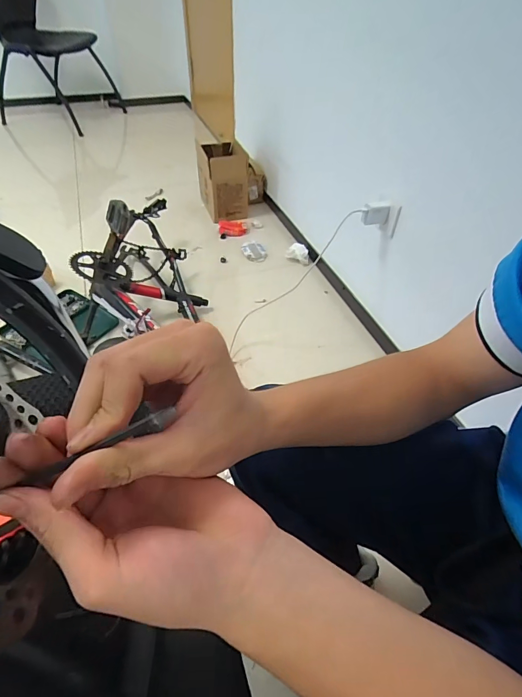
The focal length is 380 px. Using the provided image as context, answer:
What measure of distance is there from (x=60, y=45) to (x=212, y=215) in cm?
147.6

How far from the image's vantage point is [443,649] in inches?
7.68

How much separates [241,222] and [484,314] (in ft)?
4.375

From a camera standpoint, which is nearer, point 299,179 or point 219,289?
point 219,289

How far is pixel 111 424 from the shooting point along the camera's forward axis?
0.167 metres

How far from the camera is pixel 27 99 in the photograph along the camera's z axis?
222.9 cm

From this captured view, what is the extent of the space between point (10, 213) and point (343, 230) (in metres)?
1.625

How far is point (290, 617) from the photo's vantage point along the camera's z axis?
175 millimetres

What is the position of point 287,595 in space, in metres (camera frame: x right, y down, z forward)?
(0.013, 0.117, 0.181)

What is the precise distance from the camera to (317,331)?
1133mm

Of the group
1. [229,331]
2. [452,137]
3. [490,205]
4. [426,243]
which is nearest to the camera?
[452,137]

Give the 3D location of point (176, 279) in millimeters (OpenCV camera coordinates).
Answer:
(-268, -216, 1202)

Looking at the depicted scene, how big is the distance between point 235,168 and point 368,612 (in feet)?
5.023

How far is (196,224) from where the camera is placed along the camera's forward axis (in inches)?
61.40

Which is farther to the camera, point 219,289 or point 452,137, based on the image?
point 219,289

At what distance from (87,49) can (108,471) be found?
2.806 m

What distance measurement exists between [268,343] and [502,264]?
0.797 m

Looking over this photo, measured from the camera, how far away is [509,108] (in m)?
0.686

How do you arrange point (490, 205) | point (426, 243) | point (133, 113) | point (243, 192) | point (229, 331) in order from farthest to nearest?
point (133, 113) → point (243, 192) → point (229, 331) → point (426, 243) → point (490, 205)

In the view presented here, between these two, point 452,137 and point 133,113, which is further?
point 133,113

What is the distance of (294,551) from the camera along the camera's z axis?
19.8 centimetres

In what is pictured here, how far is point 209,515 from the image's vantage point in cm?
19.1

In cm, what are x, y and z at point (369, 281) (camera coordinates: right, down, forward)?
(30.9, -19.1, 108.3)
